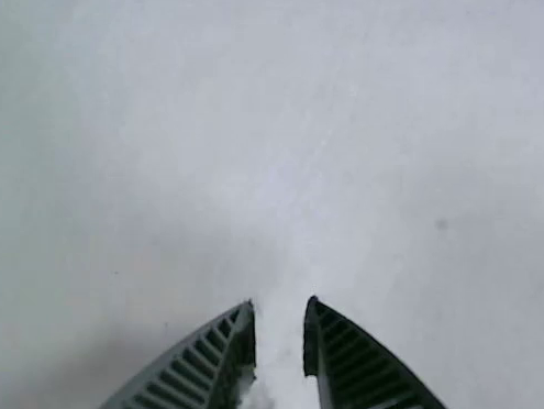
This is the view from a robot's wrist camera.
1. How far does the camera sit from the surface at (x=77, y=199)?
roughly 16.3 centimeters
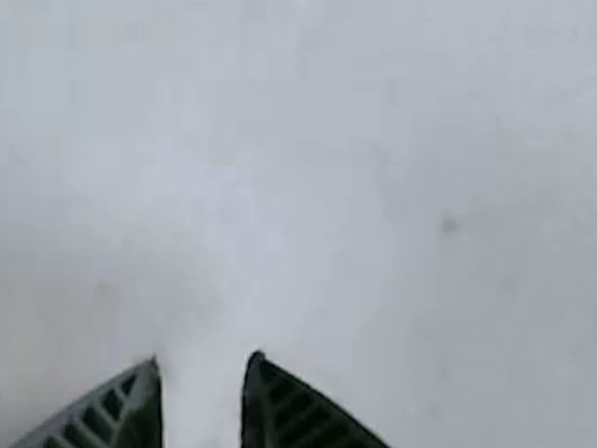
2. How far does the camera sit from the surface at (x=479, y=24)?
roughly 20.5 centimeters
